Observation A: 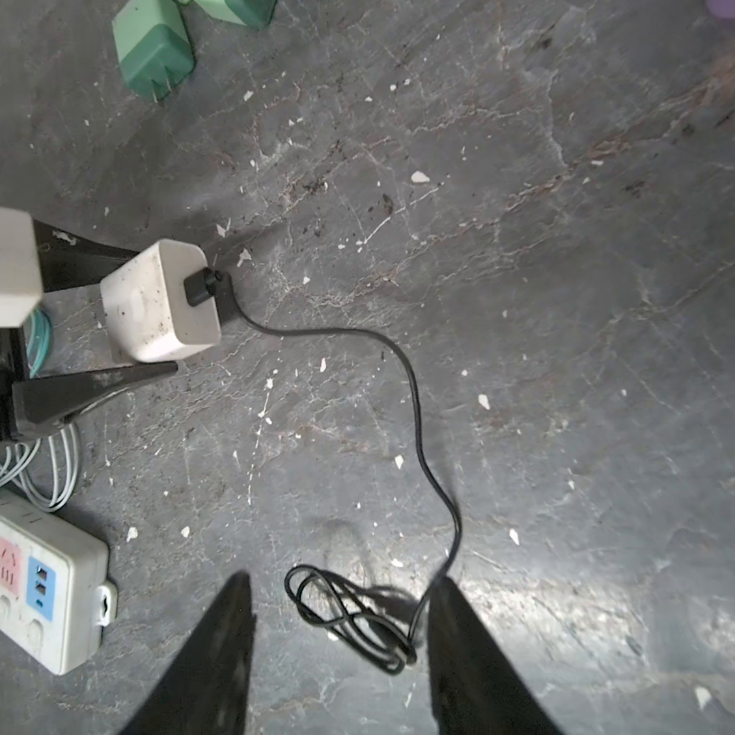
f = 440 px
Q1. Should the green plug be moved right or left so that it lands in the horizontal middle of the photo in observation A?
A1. Right.

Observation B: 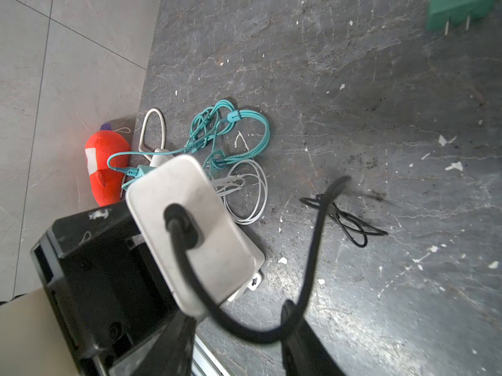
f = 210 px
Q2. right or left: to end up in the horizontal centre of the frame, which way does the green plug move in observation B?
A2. Left.

